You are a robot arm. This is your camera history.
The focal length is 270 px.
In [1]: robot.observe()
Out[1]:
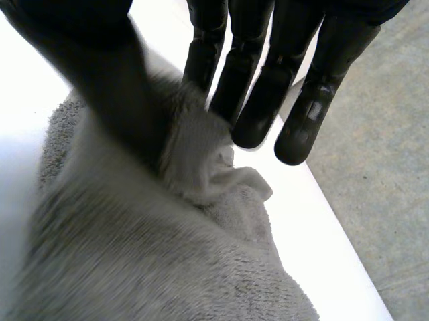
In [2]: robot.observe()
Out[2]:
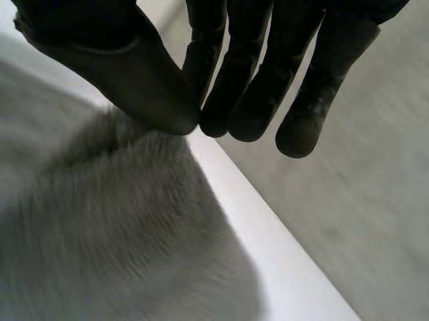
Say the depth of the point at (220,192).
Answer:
51.2 centimeters
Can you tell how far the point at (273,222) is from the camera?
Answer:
57.4 centimeters
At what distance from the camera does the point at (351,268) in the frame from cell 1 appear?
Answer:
48.6 centimeters
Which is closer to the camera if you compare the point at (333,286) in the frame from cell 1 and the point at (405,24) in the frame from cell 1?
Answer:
the point at (333,286) in the frame from cell 1
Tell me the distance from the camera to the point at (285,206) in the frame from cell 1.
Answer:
43.6 centimeters
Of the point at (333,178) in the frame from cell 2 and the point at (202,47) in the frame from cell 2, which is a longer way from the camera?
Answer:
the point at (333,178) in the frame from cell 2
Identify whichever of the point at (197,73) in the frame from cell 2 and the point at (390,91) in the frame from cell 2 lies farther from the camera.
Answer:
the point at (390,91) in the frame from cell 2
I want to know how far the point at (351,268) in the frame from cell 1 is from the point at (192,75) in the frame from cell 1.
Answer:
49.9 centimeters
